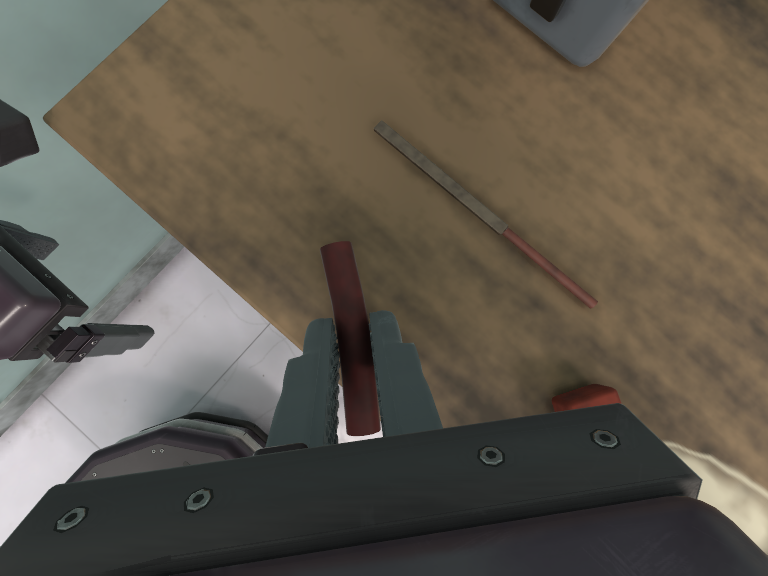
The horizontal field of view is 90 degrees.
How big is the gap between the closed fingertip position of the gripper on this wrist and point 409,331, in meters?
0.06

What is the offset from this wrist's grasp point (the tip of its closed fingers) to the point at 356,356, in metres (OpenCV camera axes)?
(0.002, 0.007, -0.010)

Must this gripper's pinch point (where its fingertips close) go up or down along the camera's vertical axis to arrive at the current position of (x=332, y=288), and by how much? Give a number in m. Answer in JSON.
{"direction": "up", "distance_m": 0.020}

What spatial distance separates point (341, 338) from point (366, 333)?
0.034ft

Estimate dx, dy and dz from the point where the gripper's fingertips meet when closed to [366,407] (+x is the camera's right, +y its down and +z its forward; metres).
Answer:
(0.006, 0.027, -0.011)

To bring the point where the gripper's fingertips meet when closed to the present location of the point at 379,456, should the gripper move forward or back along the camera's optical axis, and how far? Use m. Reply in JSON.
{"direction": "back", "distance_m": 0.093}

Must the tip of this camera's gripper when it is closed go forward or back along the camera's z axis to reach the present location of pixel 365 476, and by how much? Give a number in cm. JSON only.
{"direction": "back", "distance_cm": 9.6}

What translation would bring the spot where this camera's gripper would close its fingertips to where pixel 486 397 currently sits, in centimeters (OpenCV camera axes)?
(6.9, 4.0, 4.7)

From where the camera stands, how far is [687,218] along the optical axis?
225 millimetres

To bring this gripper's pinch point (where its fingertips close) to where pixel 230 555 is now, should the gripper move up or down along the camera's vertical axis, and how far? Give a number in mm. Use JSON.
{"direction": "down", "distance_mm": 18}

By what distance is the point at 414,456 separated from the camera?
6.9 cm

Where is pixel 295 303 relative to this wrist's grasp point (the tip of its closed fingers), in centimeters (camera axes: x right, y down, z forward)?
(-3.6, -1.2, 4.9)

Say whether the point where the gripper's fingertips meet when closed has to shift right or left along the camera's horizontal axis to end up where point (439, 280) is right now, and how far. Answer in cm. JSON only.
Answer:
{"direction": "right", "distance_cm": 4.4}

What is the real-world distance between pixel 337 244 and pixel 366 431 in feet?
0.25

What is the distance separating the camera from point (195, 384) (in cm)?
101.3

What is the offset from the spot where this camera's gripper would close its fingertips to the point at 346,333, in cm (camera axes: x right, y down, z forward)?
(-0.2, -0.2, -0.8)

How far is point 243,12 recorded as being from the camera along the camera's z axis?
231mm

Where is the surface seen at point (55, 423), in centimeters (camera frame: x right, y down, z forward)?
(-84.8, 35.0, 99.0)

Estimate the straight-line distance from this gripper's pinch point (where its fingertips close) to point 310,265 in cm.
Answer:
6.8

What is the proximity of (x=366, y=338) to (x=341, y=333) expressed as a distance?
1.0cm
